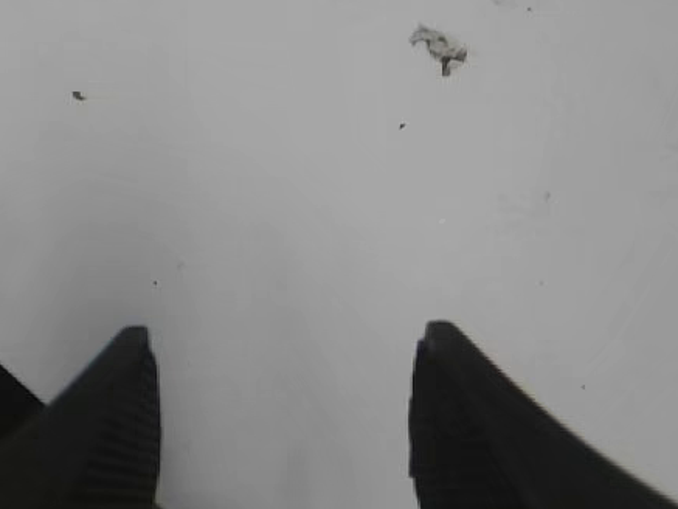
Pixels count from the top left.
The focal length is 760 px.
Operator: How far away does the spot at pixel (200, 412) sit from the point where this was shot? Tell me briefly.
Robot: Depth: 11.4 in.
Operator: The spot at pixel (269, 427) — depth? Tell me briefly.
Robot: Maybe 11.7 in.
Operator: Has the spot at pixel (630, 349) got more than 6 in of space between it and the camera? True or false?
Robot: true
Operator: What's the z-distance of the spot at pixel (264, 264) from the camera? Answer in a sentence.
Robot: It's 11.5 in away.
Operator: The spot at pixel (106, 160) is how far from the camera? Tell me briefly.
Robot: 10.8 in.
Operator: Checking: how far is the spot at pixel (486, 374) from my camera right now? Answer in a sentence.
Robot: That's 4.0 in.
